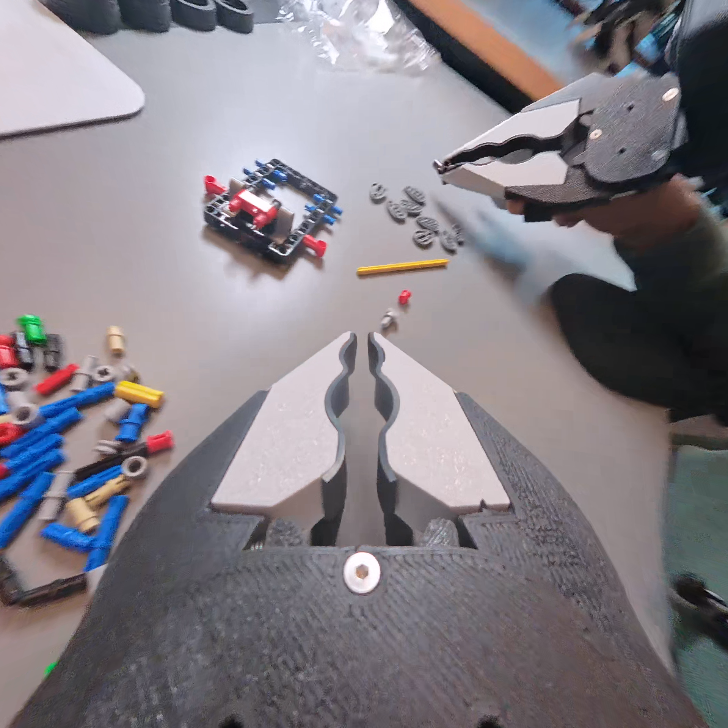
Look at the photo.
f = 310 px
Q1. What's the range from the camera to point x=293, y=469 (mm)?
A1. Around 71 millimetres.

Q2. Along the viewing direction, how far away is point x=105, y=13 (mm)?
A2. Looks like 228 millimetres.

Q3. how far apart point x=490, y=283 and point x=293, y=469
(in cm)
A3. Approximately 25.7 centimetres.

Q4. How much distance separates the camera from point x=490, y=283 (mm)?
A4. Around 271 millimetres.

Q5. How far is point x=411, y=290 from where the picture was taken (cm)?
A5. Maybe 23.0 centimetres.

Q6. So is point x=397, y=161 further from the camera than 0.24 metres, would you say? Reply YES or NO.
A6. YES

